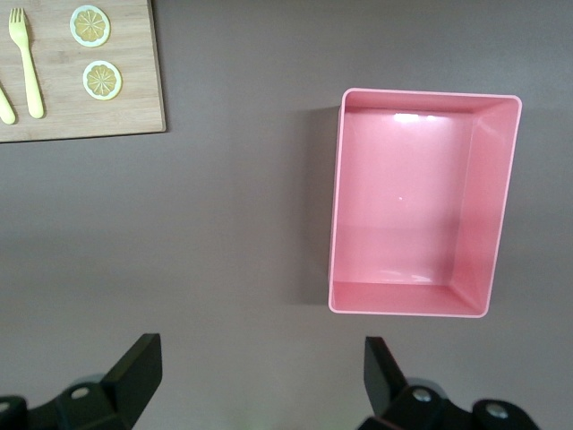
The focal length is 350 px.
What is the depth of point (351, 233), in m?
0.597
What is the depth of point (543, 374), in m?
0.646
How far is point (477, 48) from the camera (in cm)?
53.7
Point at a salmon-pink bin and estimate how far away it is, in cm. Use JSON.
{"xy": [424, 159], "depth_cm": 57.1}
